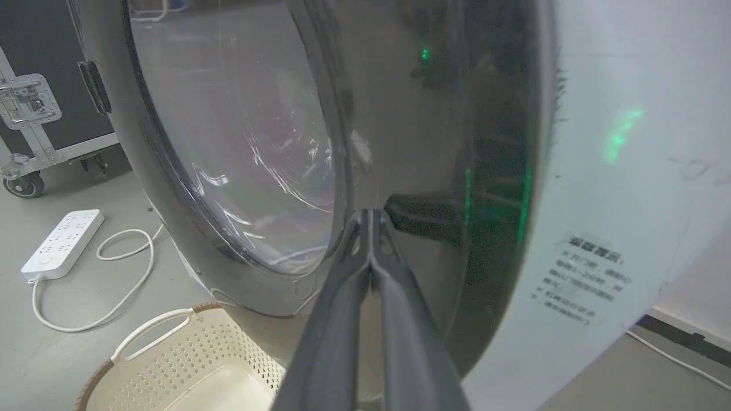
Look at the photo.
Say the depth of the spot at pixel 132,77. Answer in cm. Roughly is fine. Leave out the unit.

30

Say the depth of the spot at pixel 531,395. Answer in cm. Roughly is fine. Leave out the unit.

18

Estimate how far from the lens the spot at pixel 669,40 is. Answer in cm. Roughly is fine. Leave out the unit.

8

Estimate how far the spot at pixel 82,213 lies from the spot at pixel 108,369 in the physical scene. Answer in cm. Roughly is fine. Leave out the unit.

68

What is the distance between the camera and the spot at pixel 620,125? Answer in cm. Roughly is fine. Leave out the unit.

10

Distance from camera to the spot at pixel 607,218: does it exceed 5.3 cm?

yes

